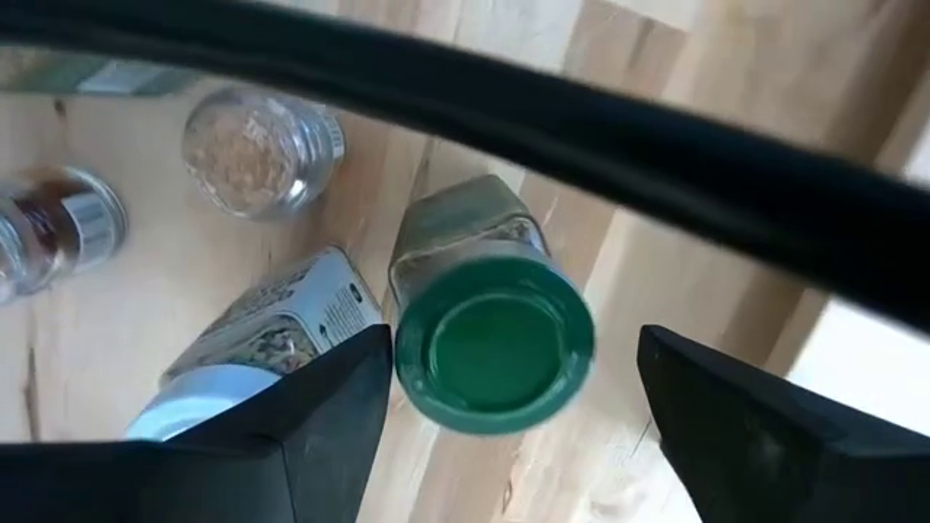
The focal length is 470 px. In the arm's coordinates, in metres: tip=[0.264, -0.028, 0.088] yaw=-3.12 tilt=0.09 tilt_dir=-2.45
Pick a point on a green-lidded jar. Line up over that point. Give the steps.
Green-lidded jar: at (494, 342)
Spot straight below the gripper: (516, 343)
Error right in the image ≈ -0.006 m
Error up in the image ≈ 0.003 m
Image right, in the arm's axes = (cos(yaw), sin(yaw)) = (cos(-3.12), sin(-3.12)) = (-1.000, -0.022)
Image up, in the arm's axes = (-sin(yaw), cos(yaw)) = (0.022, -1.000)
Move = error right · image right + error up · image up = -0.006 · (-1.000, -0.022) + 0.003 · (0.022, -1.000) = (0.006, -0.003) m
Goal = tip + move = (0.264, -0.028) + (0.006, -0.003) = (0.270, -0.031) m
Length of the move = √(0.006² + (-0.003)²) = 0.007 m
Already lined up (within 0.02 m)? 0.007 < 0.02, so yes
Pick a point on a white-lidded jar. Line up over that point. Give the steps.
White-lidded jar: at (249, 362)
Spot straight below the gripper: (516, 343)
Error right in the image ≈ -0.065 m
Error up in the image ≈ -0.008 m
Image right, in the arm's axes = (cos(yaw), sin(yaw)) = (cos(-3.12), sin(-3.12)) = (-1.000, -0.022)
Image up, in the arm's axes = (-sin(yaw), cos(yaw)) = (0.022, -1.000)
Move = error right · image right + error up · image up = -0.065 · (-1.000, -0.022) + (-0.008) · (0.022, -1.000) = (0.065, 0.009) m
Goal = tip + move = (0.264, -0.028) + (0.065, 0.009) = (0.329, -0.019) m
Length of the move = √(0.065² + 0.009²) = 0.066 m
Already lined up (within 0.02 m)? 0.066 ≥ 0.02, so no
